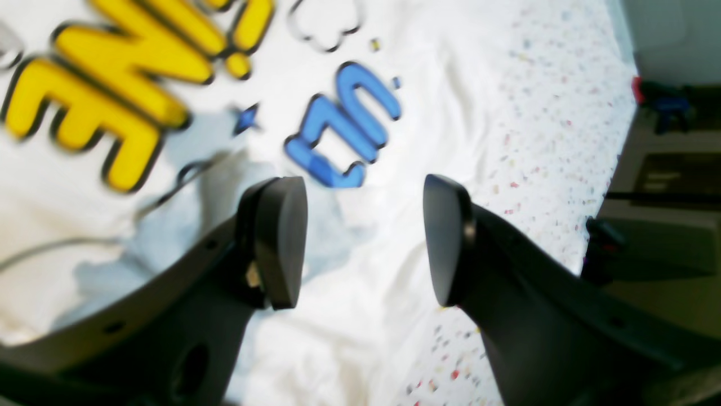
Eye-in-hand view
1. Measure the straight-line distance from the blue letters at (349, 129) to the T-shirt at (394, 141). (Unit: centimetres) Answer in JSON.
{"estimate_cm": 4.8}
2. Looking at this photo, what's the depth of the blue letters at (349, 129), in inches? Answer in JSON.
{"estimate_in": 9.8}
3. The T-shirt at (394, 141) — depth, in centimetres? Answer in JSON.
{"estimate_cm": 27.6}
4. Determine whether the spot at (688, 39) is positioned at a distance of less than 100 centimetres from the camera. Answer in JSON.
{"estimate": true}
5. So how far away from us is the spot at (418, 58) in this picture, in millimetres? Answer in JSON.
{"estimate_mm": 284}
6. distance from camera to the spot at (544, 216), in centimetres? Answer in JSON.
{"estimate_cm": 44.1}
